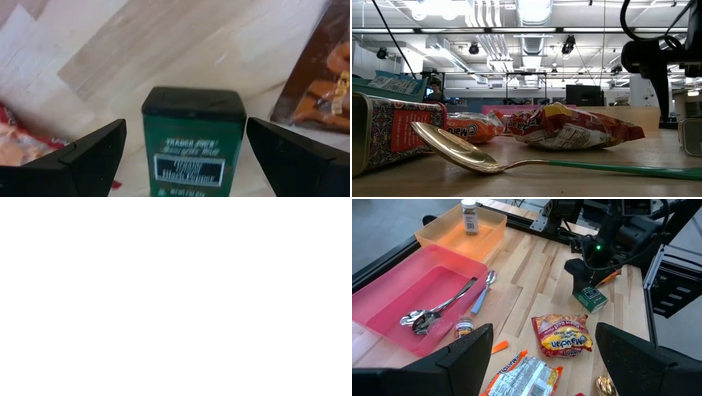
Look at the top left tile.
The tool-frame vertical offset from the gripper line to the green tin at (x=192, y=139) comes out to 0.2 centimetres down.
The camera sees the green tin at (x=192, y=139) at a depth of 10.1 centimetres.
